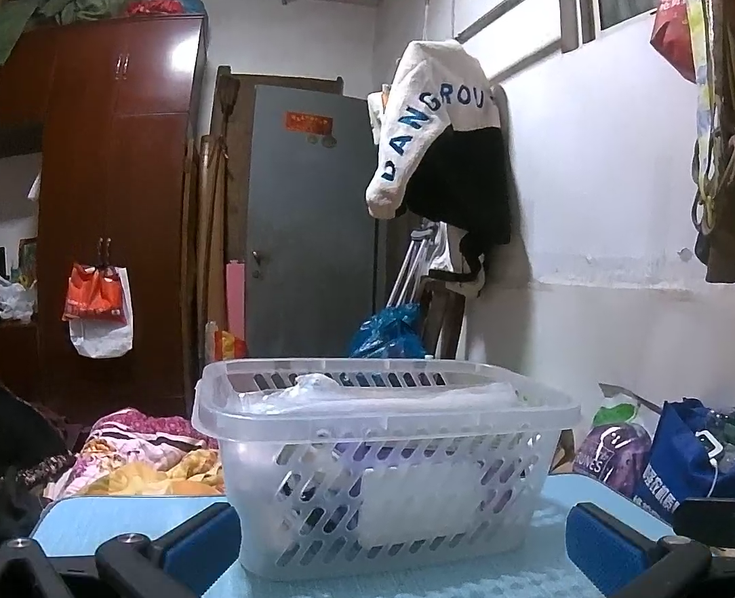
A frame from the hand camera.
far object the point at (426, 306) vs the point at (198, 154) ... the point at (198, 154)
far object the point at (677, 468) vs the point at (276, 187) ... the point at (276, 187)
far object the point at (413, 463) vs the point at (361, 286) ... the point at (361, 286)
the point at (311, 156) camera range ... 2.84 meters
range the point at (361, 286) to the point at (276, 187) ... 0.77 meters
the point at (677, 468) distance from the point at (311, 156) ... 2.54 meters
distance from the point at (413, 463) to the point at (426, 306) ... 1.75 meters
